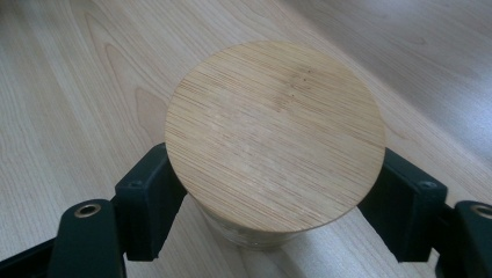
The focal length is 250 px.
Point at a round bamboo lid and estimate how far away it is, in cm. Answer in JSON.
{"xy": [272, 133], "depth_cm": 7.7}
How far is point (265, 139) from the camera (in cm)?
7.6
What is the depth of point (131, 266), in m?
0.162
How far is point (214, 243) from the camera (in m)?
0.171
